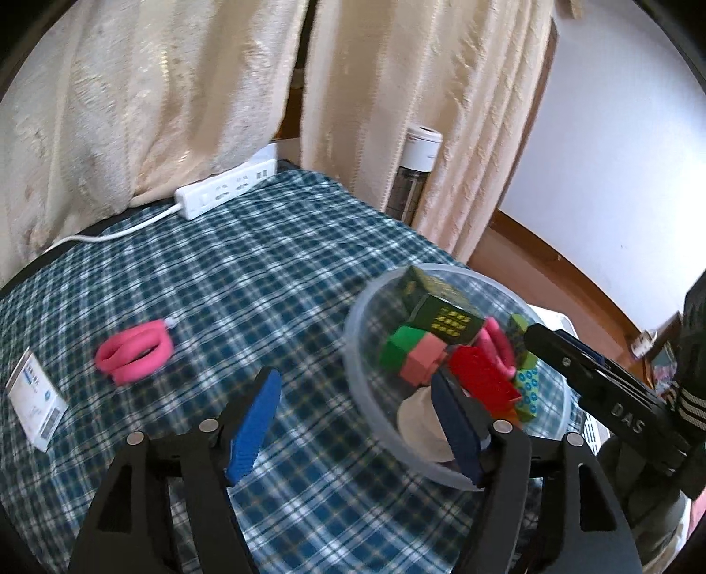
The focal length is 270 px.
I need to know: is the surface at (440, 300) over 11 cm from the camera? Write 1 for yes and 0 for no.
1
Report the depth value at the surface at (400, 391).
Estimated at 21.2 cm.
Which would the camera see as farther away: the surface at (177, 291) or the surface at (310, 221)?
The surface at (310, 221) is deeper.
Estimate the distance that separates the surface at (440, 300) and the surface at (310, 221).
Around 22.9 cm, point to point.
farther from camera: the surface at (296, 278) or the surface at (478, 216)?
That would be the surface at (478, 216).
What is the depth value of the surface at (535, 387)?
It's roughly 21.1 cm from the lens.
What is the direct line distance between the surface at (296, 278) and the surface at (177, 291)?
Straight line: 13.0 cm.
